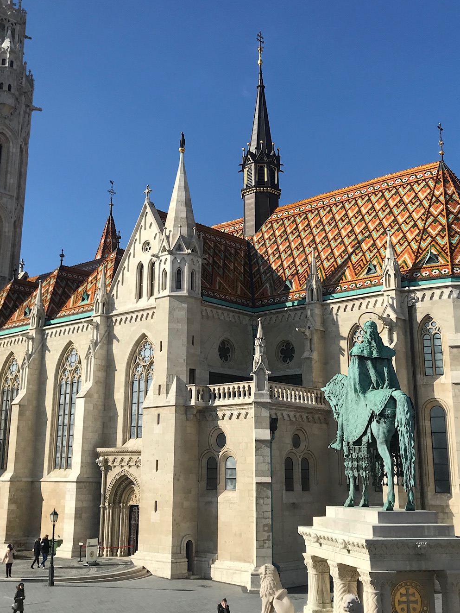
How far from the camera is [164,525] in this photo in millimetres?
32127

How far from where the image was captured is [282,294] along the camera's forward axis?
128 feet

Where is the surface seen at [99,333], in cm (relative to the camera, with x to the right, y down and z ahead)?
(-712, 145, 3944)

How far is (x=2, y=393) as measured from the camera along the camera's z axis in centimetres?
4833

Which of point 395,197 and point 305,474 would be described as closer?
point 305,474

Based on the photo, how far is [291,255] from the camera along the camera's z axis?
41.4 meters

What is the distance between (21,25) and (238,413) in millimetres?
49002

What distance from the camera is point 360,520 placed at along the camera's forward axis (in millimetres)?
12229

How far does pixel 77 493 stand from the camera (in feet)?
122

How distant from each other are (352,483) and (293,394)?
60.9 ft

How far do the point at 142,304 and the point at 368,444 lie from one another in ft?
82.5

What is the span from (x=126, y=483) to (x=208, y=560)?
6.85 metres

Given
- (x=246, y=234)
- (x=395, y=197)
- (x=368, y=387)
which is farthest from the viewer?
(x=246, y=234)

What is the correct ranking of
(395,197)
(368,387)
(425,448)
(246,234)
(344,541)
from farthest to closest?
1. (246,234)
2. (395,197)
3. (425,448)
4. (368,387)
5. (344,541)

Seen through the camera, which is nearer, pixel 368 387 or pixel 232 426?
pixel 368 387

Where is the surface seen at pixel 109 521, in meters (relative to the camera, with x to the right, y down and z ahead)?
(-6.02, 10.65, 36.83)

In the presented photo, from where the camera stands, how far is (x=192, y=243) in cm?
3584

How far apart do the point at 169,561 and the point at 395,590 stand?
2134 cm

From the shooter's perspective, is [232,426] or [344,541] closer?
[344,541]

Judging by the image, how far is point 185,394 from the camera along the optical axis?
33475 mm

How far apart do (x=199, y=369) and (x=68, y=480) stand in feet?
29.9

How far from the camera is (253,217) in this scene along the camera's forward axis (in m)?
49.0

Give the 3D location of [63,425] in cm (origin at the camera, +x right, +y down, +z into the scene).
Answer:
(-966, 683, 4226)
